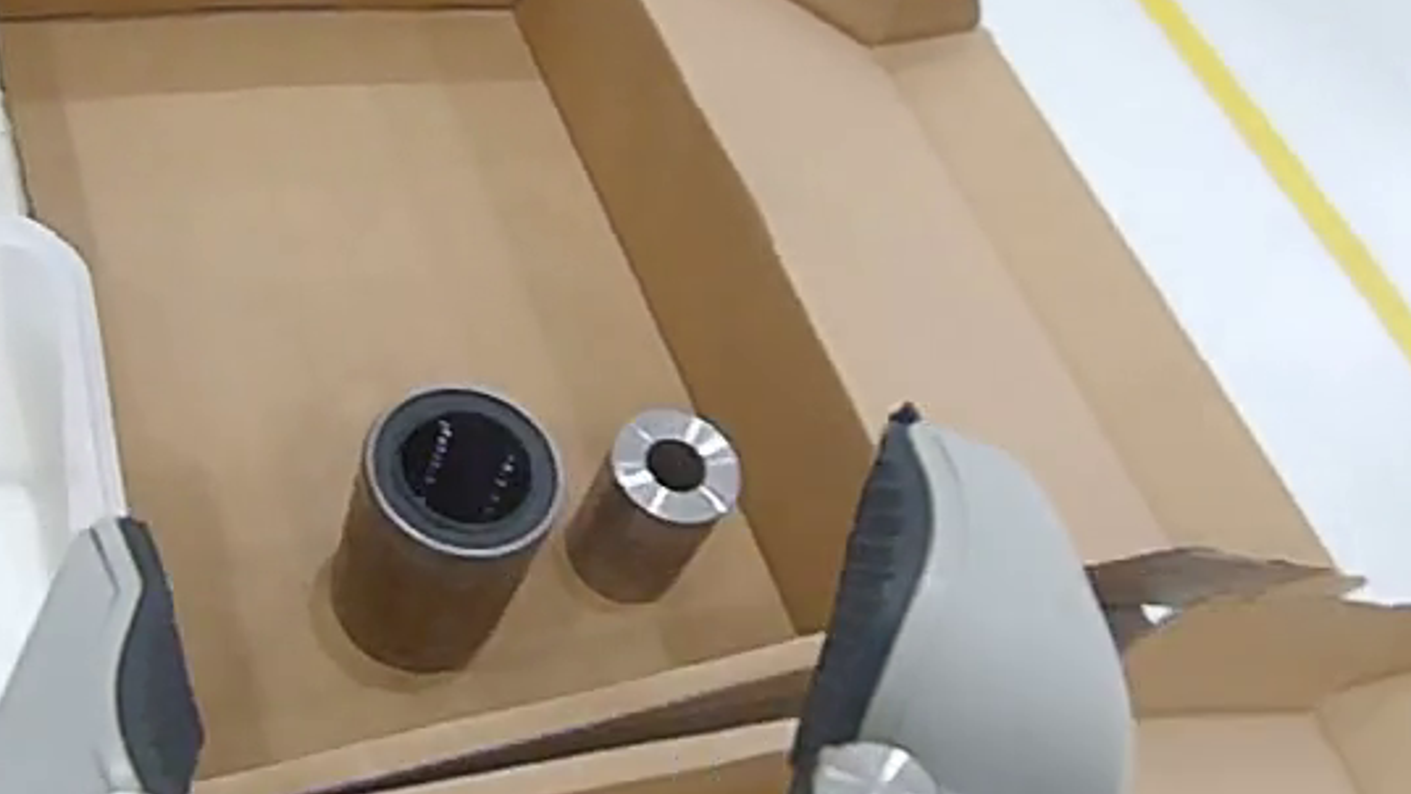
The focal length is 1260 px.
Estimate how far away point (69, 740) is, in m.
0.10
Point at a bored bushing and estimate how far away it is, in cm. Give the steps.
Position in the image: (458, 479)
Endpoints: (407, 670), (484, 394)
Apparent size = √((484 − 407)² + (670 − 394)²) = 287 px
Real size ≈ 8.0 cm
Depth = focal length × real size ÷ apparent size = 1260 × 8.0 ÷ 287 = 35.1 cm
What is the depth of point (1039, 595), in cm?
9.8
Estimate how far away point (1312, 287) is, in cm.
164.4
